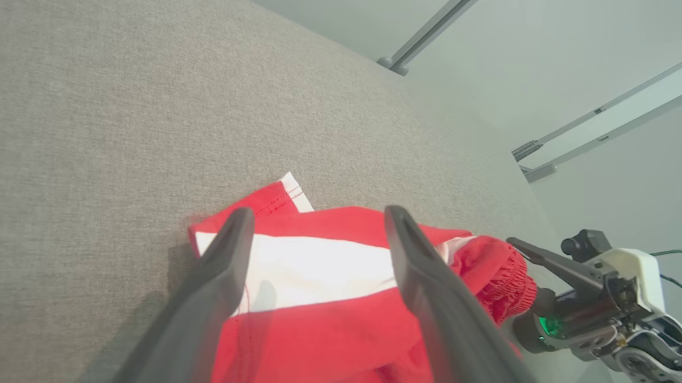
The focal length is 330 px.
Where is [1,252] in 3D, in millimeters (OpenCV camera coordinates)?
(-143, 26, 128)

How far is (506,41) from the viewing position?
902 mm

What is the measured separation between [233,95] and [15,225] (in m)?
0.16

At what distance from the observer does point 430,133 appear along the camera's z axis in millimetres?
463

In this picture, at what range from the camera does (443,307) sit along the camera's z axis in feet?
0.24

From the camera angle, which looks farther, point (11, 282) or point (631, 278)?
point (631, 278)

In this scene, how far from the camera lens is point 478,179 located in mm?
506

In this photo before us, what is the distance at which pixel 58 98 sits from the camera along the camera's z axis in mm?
166

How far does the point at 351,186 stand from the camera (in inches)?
11.52

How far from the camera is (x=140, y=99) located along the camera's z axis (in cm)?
19.8

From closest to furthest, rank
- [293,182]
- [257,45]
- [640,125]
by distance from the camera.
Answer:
[293,182] → [257,45] → [640,125]

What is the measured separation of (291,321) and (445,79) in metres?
0.99

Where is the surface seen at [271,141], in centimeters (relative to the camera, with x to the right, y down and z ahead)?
(-5.5, -3.9, 25.5)

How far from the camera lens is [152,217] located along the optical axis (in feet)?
0.57

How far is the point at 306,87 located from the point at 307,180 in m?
0.11

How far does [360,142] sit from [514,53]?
2.849ft

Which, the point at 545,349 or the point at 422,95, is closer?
the point at 545,349
